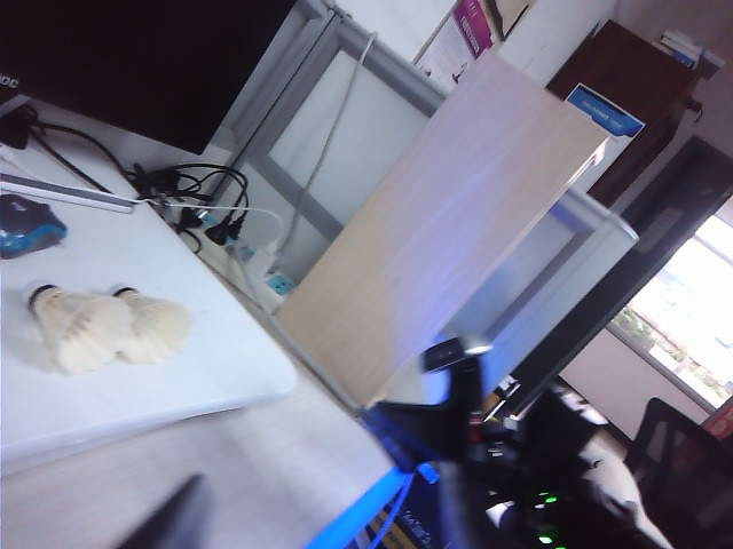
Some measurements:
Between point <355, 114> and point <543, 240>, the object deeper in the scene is point <355, 114>.
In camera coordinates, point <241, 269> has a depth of 83 centimeters.
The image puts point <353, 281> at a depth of 76 centimeters.
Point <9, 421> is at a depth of 33 centimeters.
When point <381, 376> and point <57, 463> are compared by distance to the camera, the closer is point <57, 463>.
